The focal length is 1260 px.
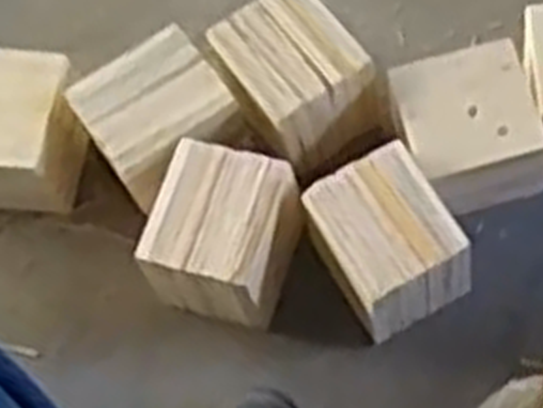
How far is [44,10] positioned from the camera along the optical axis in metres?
1.077

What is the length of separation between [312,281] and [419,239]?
0.144m

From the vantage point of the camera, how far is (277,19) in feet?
3.021

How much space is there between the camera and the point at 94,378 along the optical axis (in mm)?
911

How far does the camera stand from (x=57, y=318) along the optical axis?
940 mm

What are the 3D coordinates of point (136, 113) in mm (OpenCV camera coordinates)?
(-91, -62, 901)

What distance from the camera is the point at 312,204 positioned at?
33.76 inches

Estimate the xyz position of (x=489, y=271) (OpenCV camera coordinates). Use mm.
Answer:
(161, 50, 922)

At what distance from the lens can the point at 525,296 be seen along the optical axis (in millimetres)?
916

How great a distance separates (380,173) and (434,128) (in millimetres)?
62

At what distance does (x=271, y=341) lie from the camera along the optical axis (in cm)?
90.8

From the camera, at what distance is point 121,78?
918 millimetres

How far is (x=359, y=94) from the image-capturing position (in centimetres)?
91.9

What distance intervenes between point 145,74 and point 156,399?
8.89 inches

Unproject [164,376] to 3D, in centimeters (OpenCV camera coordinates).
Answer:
(-7.3, 12.1, 89.8)
